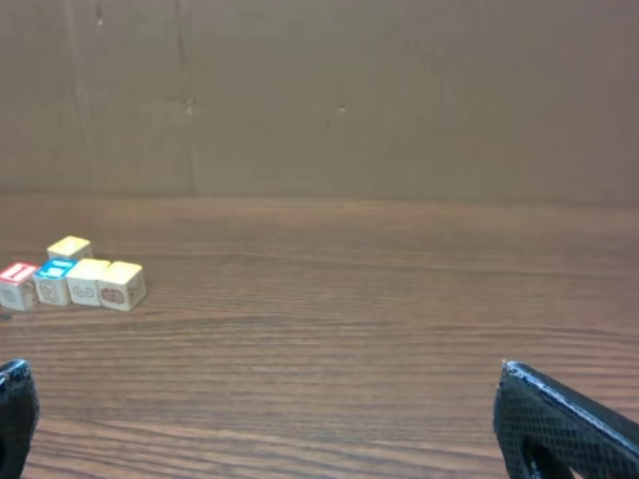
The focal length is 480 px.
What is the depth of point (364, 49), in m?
0.545
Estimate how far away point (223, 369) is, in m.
0.354
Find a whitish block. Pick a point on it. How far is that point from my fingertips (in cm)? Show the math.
Where the fingertips would meet: pixel (261, 387), depth ≈ 9.5 cm
Whitish block: pixel (122, 283), depth ≈ 41.0 cm
Ahead = object depth − fingertip depth = 41.0 − 9.5 = 31.5 cm
Right of the fingertips ≈ -12.1 cm
Down from the fingertips ≈ 2.6 cm
Total distance = √(ahead² + right² + down²) = √(31.5² + (-12.1)² + 2.6²) = 33.8 cm
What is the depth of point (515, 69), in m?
0.536
